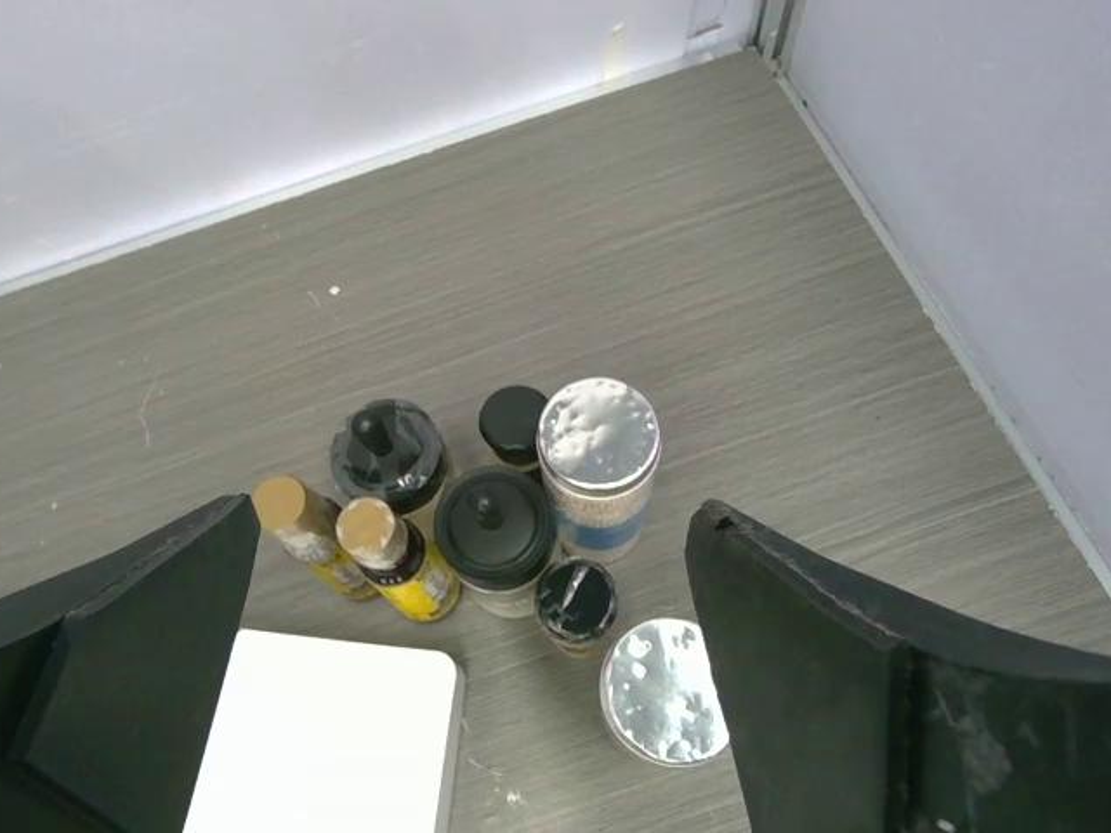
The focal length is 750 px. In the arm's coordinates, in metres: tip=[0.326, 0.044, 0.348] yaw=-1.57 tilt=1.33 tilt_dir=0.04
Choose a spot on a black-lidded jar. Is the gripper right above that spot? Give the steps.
Black-lidded jar: at (495, 519)
Spot straight below the gripper: (563, 700)
Error right in the picture ≈ -0.022 m
Error up in the picture ≈ 0.071 m
Picture right, in the arm's axes = (cos(yaw), sin(yaw)) = (cos(-1.57), sin(-1.57)) = (0.001, -1.000)
Picture up, in the arm's axes = (-sin(yaw), cos(yaw)) = (1.000, 0.001)
Move = error right × picture right + error up × picture up = -0.022 × (0.001, -1.000) + 0.071 × (1.000, 0.001) = (0.071, 0.022) m
New position = tip + move = (0.326, 0.044) + (0.071, 0.022) = (0.397, 0.066) m
Distance to move = √(0.071² + 0.022²) = 0.074 m
Lined up (within 0.02 m)? 0.074 ≥ 0.02, so no
